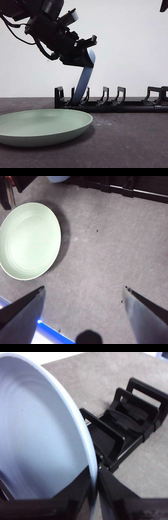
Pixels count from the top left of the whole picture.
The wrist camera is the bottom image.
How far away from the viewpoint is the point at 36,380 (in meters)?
0.14

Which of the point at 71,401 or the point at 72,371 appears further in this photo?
the point at 72,371

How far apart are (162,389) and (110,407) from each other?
0.24m

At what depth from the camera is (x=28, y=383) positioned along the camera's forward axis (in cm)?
15.5

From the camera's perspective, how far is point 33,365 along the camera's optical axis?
0.380 feet

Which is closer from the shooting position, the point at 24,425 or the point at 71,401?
the point at 71,401

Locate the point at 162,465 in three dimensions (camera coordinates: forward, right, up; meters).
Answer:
(0.308, 0.156, -0.058)

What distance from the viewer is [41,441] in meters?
0.17

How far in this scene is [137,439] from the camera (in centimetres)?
32.2

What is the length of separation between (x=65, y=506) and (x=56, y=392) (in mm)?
102

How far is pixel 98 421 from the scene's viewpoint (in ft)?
0.91

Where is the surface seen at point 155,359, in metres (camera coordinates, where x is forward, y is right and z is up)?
(0.667, 0.306, 0.331)

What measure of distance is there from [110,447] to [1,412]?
187mm

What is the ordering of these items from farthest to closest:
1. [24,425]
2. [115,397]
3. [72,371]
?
[72,371]
[115,397]
[24,425]

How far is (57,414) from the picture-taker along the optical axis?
147 millimetres

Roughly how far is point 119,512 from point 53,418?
0.367ft

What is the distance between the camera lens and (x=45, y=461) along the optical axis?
0.576ft
